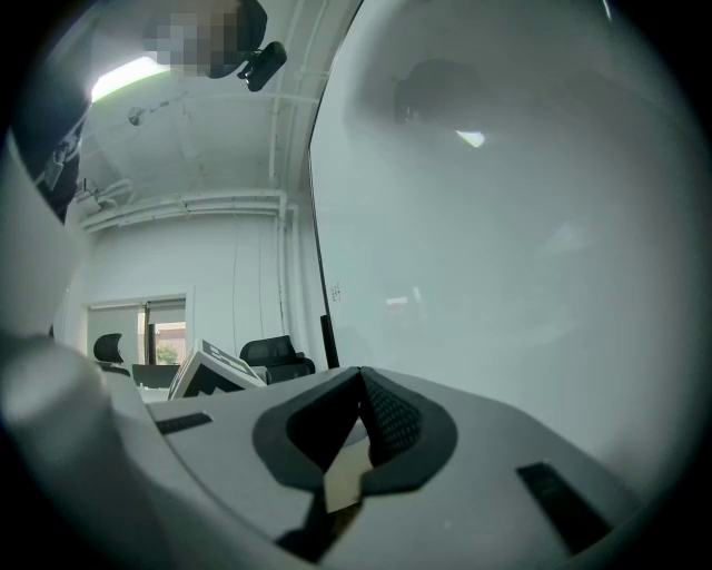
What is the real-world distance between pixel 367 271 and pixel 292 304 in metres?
1.852

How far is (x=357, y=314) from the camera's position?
201 millimetres

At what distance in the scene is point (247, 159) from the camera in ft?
5.873

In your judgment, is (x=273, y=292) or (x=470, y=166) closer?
(x=470, y=166)

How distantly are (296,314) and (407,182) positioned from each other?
1.905 metres

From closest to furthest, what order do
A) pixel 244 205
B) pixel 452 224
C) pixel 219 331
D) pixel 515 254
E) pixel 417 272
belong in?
pixel 515 254 < pixel 452 224 < pixel 417 272 < pixel 219 331 < pixel 244 205

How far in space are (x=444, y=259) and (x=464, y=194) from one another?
1.49 inches

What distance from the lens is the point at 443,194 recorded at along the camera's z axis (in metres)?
0.085

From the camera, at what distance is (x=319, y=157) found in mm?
327

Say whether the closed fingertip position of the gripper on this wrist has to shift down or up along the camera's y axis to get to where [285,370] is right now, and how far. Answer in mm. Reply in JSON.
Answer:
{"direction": "down", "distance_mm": 410}

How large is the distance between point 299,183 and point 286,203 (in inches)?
29.17

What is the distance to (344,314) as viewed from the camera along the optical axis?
0.789ft

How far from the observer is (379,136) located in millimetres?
130

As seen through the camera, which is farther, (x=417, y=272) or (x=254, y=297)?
(x=254, y=297)

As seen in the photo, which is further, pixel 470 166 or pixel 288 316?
pixel 288 316

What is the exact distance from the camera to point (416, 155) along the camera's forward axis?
0.097 meters

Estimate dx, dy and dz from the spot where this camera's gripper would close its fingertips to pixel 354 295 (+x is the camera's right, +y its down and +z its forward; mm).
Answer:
(0, -39, 99)

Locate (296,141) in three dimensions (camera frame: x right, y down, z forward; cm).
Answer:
(-77.1, -174.0, 161.4)

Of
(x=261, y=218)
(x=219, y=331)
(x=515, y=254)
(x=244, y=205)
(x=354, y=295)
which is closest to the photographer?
(x=515, y=254)

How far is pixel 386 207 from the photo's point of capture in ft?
0.443

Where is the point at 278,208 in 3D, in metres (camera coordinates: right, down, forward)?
(-1.052, -0.985, 1.951)

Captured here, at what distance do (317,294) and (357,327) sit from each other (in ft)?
6.055

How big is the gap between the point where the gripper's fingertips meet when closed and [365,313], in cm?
8.1

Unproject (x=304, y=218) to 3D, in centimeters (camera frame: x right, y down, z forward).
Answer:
(-80.9, -96.1, 229.4)

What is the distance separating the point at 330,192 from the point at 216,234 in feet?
7.780

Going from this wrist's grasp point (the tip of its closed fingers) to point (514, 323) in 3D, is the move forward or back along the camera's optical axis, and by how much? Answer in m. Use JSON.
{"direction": "back", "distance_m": 0.047}

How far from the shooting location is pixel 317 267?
2104mm
